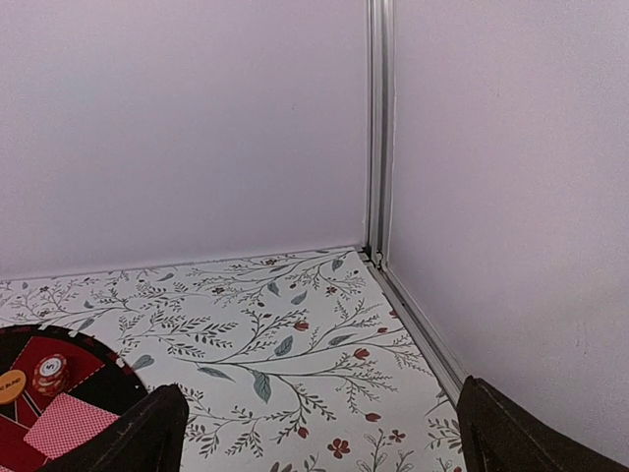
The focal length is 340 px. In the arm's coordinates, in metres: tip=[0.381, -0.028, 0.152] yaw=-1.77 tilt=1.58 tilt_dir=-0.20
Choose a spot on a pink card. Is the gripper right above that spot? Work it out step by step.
Pink card: at (71, 422)
Spot straight below the gripper: below the image
Gap right in the image ≈ -0.222 m
Gap up in the image ≈ 0.060 m
Image right, in the arm's axes = (cos(yaw), sin(yaw)) = (cos(-1.77), sin(-1.77)) = (-0.198, -0.980)
Image up, in the arm's axes = (-sin(yaw), cos(yaw)) = (0.980, -0.198)
Move = gap right × image right + gap up × image up = -0.222 × (-0.198, -0.980) + 0.060 × (0.980, -0.198) = (0.103, 0.206) m
Goal = tip + move = (0.381, -0.028) + (0.103, 0.206) = (0.484, 0.178) m
Length of the move = √(0.103² + 0.206²) = 0.230 m
Lined up (within 0.02 m)? 0.230 ≥ 0.02, so no
